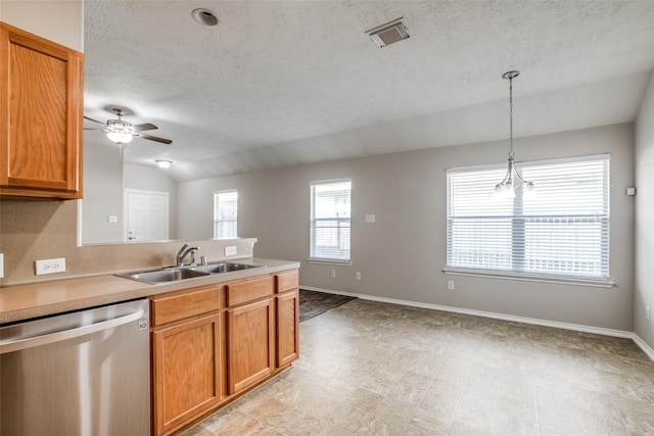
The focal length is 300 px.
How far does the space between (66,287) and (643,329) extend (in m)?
5.13

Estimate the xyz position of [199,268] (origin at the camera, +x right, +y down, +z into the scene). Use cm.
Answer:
(-107, 42, 254)

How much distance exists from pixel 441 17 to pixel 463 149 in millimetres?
2658

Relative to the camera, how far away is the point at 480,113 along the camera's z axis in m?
4.00

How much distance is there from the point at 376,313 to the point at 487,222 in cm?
210

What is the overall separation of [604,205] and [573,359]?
1945mm

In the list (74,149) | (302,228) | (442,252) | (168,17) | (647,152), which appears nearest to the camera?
(74,149)

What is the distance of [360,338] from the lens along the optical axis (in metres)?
3.54

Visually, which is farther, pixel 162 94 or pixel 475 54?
pixel 162 94

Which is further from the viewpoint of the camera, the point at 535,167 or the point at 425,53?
the point at 535,167

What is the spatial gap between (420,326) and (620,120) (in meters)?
3.43

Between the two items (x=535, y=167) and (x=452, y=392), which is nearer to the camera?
(x=452, y=392)

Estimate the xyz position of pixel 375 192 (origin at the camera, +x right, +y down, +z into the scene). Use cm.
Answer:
(85, -45, 533)

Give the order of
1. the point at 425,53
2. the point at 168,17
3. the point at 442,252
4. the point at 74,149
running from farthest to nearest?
the point at 442,252 → the point at 425,53 → the point at 168,17 → the point at 74,149

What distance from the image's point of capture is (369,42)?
250cm

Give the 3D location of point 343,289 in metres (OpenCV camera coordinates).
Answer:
(0.31, 1.33, 5.64)

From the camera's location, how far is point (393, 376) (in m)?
2.67

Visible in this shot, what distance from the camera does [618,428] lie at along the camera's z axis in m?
1.99

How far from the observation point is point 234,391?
221 centimetres

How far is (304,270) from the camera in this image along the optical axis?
616cm

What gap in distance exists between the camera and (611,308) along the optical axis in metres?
3.62

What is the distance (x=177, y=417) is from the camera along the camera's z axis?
1859mm

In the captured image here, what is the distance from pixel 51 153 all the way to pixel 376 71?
104 inches
